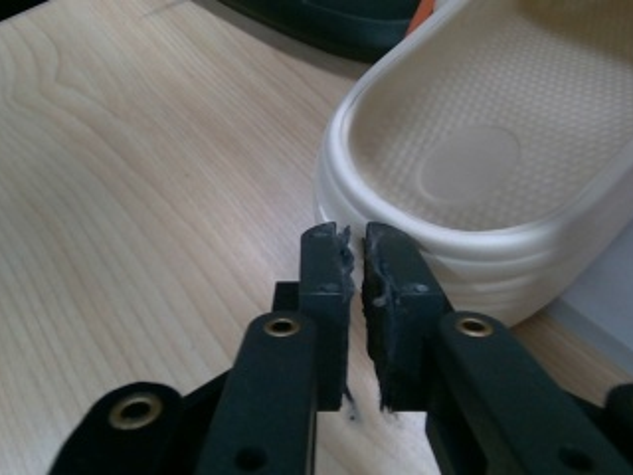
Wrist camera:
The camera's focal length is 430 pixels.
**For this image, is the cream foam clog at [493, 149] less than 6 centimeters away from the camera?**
No.

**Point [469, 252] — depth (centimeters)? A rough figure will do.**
8 centimeters or so.

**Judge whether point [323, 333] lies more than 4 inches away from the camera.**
No.

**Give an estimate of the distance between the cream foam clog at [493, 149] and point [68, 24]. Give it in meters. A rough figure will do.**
About 0.29 meters, straight-line.

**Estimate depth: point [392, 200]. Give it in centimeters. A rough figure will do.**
That's 11 centimeters.

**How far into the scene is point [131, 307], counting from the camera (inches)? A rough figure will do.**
Looks like 6 inches.

